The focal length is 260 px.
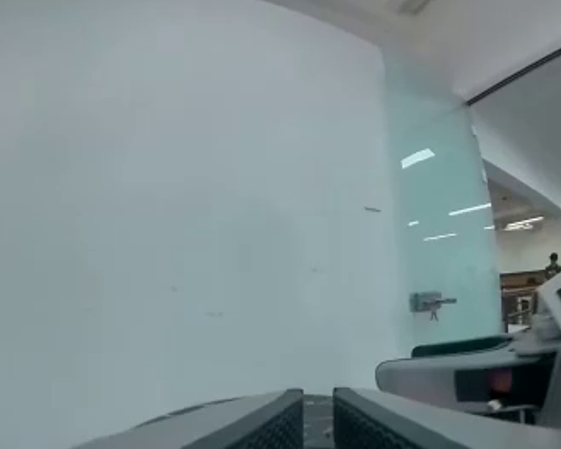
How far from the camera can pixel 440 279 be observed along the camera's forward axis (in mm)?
1104

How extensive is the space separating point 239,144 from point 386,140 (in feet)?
2.38

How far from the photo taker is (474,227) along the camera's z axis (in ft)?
4.18

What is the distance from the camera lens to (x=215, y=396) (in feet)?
2.36

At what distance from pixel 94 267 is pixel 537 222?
675.0 cm

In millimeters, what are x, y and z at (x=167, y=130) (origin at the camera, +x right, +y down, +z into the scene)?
(-399, -337, 894)

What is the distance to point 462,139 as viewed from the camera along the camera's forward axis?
1417 millimetres

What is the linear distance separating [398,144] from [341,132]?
316 millimetres

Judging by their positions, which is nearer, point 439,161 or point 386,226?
point 386,226

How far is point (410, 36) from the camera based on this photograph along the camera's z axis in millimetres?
1906

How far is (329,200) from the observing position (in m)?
1.03

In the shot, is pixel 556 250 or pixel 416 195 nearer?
pixel 416 195

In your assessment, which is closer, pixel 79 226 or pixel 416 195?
pixel 79 226

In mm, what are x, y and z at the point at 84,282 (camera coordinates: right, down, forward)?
(-605, 155, 696)

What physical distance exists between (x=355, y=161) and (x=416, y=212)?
1.283ft

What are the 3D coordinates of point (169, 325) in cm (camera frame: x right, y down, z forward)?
(-35.2, 30.2, 74.5)

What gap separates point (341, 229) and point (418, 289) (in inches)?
18.66

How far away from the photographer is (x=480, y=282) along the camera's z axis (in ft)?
3.94

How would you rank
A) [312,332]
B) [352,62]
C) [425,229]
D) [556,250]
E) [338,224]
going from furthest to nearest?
[556,250], [352,62], [425,229], [338,224], [312,332]

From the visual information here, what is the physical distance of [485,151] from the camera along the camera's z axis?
1.95 m

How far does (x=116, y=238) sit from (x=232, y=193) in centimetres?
40.4

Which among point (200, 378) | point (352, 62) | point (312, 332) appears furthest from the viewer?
point (352, 62)

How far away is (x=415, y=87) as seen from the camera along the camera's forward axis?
1.38m
